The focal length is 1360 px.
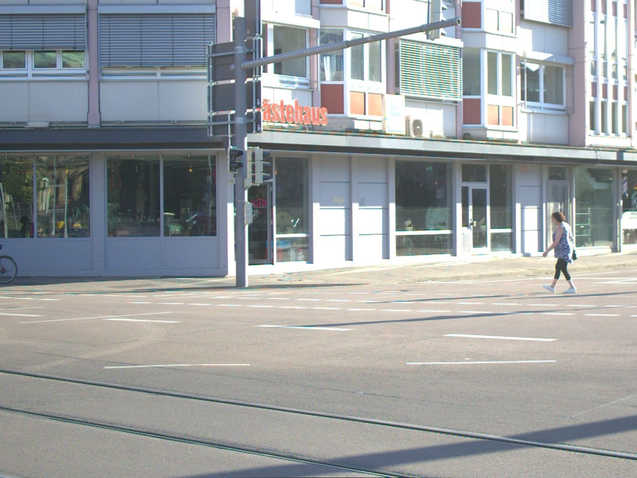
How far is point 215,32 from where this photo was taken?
3434cm

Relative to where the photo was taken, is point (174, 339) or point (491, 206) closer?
point (174, 339)

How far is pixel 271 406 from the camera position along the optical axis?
11368 mm

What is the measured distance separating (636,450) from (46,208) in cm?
2770

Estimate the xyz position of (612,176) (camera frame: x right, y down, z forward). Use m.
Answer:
(10.94, -2.30, 50.52)

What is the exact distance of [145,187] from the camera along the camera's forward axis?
40.0 metres

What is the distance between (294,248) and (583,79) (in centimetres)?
1523

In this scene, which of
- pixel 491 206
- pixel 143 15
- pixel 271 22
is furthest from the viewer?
pixel 491 206

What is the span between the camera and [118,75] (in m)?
34.6

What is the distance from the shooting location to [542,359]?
14207 mm

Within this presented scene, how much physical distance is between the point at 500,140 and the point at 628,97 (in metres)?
8.24

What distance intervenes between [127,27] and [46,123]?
125 inches

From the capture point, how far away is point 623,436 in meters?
9.55

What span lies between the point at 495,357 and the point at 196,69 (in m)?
21.5

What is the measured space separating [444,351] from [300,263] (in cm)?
2196

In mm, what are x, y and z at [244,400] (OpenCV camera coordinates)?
(-631, 1369, 11626)

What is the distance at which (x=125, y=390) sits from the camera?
12.3 m

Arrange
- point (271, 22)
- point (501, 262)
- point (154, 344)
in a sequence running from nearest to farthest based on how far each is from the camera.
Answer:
1. point (154, 344)
2. point (271, 22)
3. point (501, 262)

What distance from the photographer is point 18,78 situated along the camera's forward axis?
3458cm

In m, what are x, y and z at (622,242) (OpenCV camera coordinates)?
(11.27, 0.13, 50.45)

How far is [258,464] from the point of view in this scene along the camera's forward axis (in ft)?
28.3

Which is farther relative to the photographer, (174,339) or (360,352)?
(174,339)

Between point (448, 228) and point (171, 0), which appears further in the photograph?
point (448, 228)
